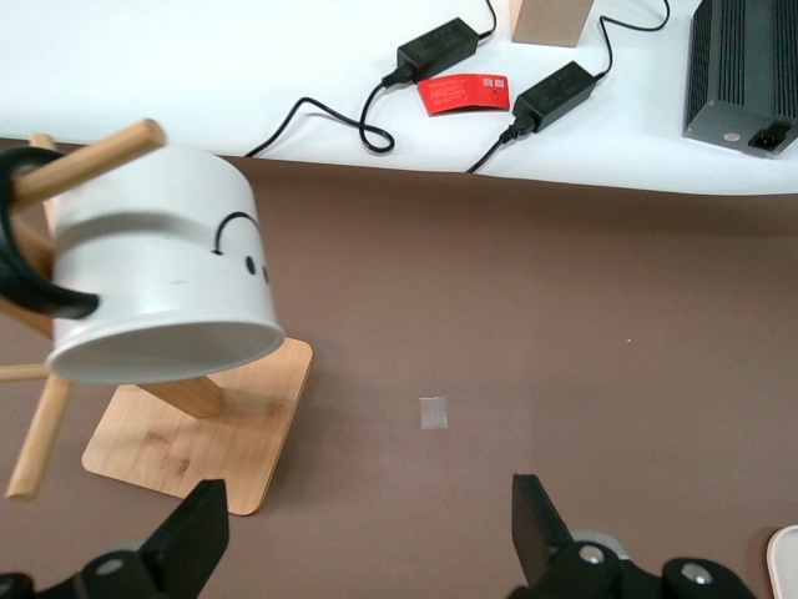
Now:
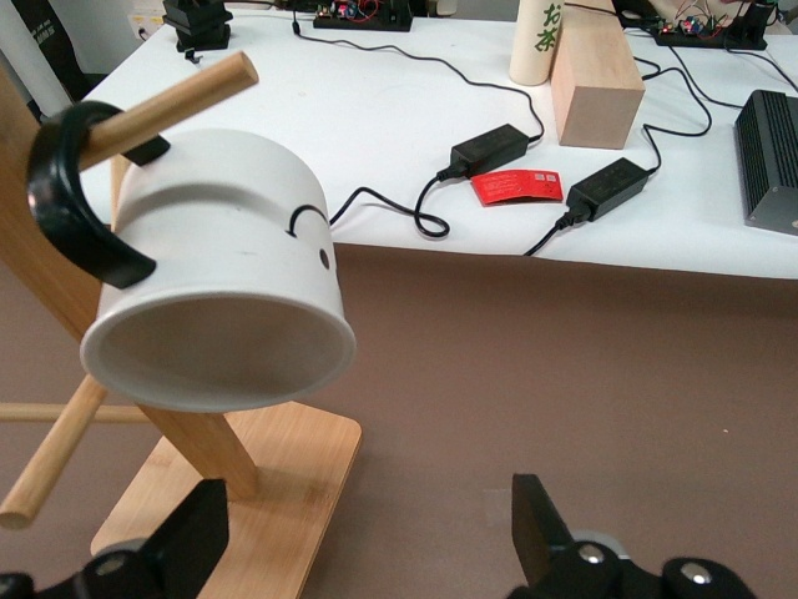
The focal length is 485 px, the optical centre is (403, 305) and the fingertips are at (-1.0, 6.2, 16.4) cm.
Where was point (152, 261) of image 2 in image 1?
[94, 297]
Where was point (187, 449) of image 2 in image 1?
[154, 389]
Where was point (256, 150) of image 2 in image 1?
[177, 166]
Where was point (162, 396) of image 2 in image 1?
[124, 376]
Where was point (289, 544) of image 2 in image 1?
[255, 450]
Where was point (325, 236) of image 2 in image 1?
[252, 239]
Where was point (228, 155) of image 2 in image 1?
[151, 176]
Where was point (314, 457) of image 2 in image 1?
[271, 377]
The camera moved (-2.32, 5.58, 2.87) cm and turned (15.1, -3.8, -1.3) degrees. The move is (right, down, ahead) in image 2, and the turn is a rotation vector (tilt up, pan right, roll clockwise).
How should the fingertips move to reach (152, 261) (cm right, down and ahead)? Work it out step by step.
Same point in image 1: (94, 297)
Lens distortion: small
With the camera's turn undone = (94, 297) rotated by (-15.1, 3.8, 1.3) degrees = (128, 418)
Disparity in y = 418 - 261 = 157 px
Pixels from centre = 418 - 305 = 113 px
Depth = (focal length * move down - pixels from centre * move ahead) / disparity = (485 * 5.58 - 113 * 2.87) / 157 = (2706.3 - 324.31) / 157 = 2381.99 / 157 = 15.2 cm
Right of the camera = (x - centre x) * depth / focal length = (152 - 403) * 15.2 / 485 = -7.9 cm
Down from the camera = (y - centre y) * depth / focal length = (261 - 305) * 15.2 / 485 = -1.4 cm
Offset = (right, down, depth) - fingertips = (-7.9, -1.4, 15.2) - (-1.0, 6.2, 16.4) = (-6.9, -7.6, -1.2) cm
Is that point where the fingertips would close? no
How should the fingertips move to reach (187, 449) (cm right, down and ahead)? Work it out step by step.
Same point in image 1: (154, 389)
Lens distortion: small
With the camera's turn undone = (154, 389) rotated by (-15.1, 3.8, 1.3) degrees = (172, 519)
Disparity in y = 519 - 449 = 70 px
Pixels from centre = 519 - 305 = 214 px
Depth = (focal length * move down - pixels from centre * move ahead) / disparity = (485 * 5.58 - 214 * 2.87) / 70 = (2706.3 - 614.18) / 70 = 2092.12 / 70 = 29.9 cm
Right of the camera ≈ -13.5 cm
Down from the camera ≈ 9.0 cm
Offset = (right, down, depth) - fingertips = (-13.5, 9.0, 29.9) - (-1.0, 6.2, 16.4) = (-12.5, 2.8, 13.5) cm
Is that point where the fingertips would close? no
